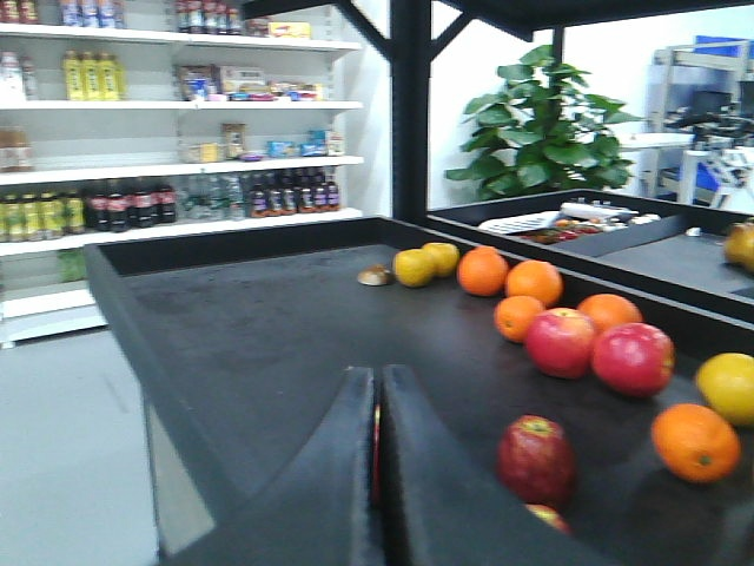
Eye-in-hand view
required jaw opening for the orange @ (698, 445) ... 0.069 m
the dark red apple @ (634, 354) camera depth ... 0.699 m
